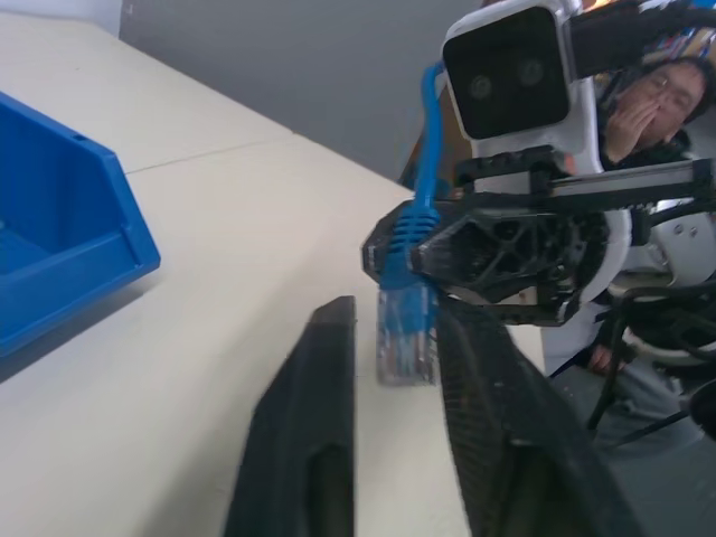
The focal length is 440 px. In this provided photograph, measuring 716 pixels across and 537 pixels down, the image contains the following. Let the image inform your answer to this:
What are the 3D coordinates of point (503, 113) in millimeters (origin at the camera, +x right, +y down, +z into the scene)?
(51, -55, 154)

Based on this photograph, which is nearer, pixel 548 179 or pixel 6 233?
pixel 548 179

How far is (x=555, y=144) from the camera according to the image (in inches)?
6.09

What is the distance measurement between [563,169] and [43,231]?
262 mm

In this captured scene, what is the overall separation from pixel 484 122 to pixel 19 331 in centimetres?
19.0

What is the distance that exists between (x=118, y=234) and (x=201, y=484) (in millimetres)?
122

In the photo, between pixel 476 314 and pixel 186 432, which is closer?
pixel 476 314

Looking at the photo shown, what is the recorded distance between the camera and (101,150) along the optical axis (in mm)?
212

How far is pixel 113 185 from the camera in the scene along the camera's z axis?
0.692 feet

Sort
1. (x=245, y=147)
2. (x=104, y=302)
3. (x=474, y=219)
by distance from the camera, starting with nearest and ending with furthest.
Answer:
(x=474, y=219) < (x=104, y=302) < (x=245, y=147)

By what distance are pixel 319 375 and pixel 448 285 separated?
52 mm

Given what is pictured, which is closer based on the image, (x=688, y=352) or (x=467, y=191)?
(x=467, y=191)

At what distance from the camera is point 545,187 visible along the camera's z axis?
5.39 inches

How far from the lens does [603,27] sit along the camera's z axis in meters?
0.134

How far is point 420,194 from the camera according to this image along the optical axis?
13.0cm

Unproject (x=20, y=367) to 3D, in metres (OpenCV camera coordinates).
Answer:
(-0.143, 0.041, 0.185)

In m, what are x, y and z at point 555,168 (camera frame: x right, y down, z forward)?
(0.067, -0.035, 0.149)

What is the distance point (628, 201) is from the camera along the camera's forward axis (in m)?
0.125

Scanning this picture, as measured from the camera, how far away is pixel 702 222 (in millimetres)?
233

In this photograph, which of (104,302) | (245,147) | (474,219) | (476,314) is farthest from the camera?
(245,147)

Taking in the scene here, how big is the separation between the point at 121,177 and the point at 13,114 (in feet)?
0.207

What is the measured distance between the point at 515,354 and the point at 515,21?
0.380ft

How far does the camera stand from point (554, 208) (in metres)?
0.132
